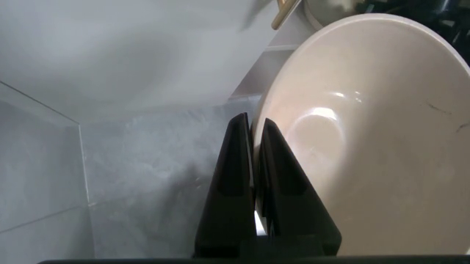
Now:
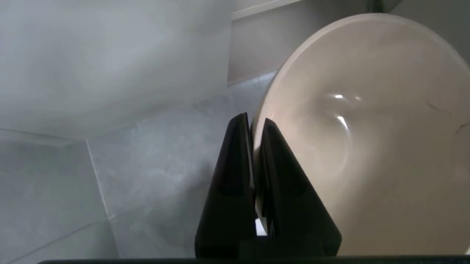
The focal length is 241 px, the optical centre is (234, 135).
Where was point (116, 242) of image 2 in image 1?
[92, 230]
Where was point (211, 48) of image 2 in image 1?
[235, 68]
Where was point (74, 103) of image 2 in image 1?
[109, 91]
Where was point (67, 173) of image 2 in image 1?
[62, 155]
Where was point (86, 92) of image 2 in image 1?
[126, 84]
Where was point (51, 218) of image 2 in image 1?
[46, 195]
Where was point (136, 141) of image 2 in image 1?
[130, 134]
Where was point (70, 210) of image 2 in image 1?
[60, 191]
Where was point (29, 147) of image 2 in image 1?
[38, 124]
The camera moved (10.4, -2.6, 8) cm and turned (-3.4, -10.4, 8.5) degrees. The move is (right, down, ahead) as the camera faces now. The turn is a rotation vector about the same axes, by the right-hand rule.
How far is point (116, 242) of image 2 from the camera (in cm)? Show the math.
Same point in image 1: (92, 230)
Lens distortion: small
Without the rotation = (92, 230) rotated by (3.4, 10.4, -8.5) degrees = (161, 222)
Parallax in x = 161 - 116 = 45 px
Pixels from centre = 161 - 234 = -73 px
Depth = (focal length * move right - pixels from centre * move ahead) / parallax = (241 * 10.4 - (-73) * 8) / 45 = (2506.4 - (-584)) / 45 = 3090.4 / 45 = 68.7 cm
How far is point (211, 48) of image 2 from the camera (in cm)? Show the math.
Same point in image 1: (235, 68)
Lens distortion: small
Without the rotation = (235, 68) rotated by (3.4, 10.4, -8.5) degrees = (268, 49)
Parallax in x = 268 - 211 = 57 px
Pixels from centre = 268 - 234 = 34 px
Depth = (focal length * move right - pixels from centre * move ahead) / parallax = (241 * 10.4 - 34 * 8) / 57 = (2506.4 - 272) / 57 = 2234.4 / 57 = 39.2 cm
